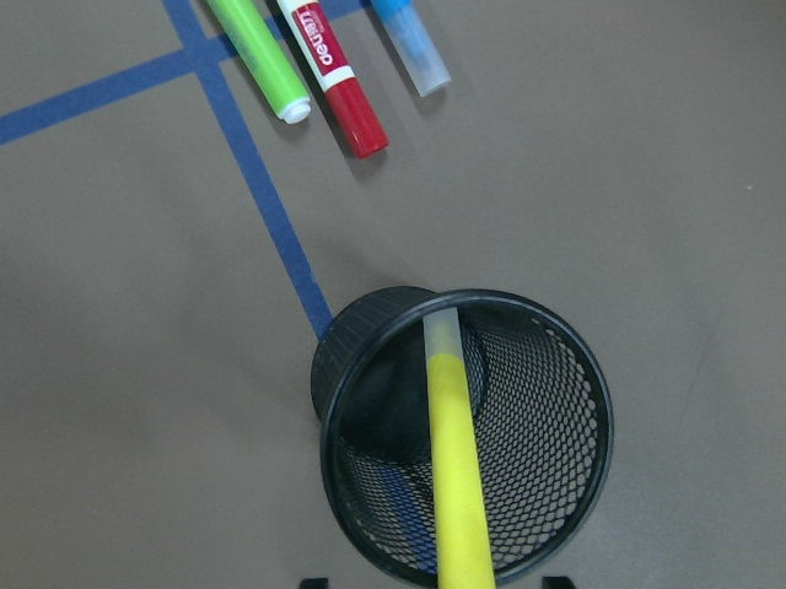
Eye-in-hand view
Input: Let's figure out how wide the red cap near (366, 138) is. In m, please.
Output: 0.015 m
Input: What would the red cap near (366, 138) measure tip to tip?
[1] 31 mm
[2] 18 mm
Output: [1] 31 mm
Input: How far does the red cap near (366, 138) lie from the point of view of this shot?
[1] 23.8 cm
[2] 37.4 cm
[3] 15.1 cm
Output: [1] 23.8 cm
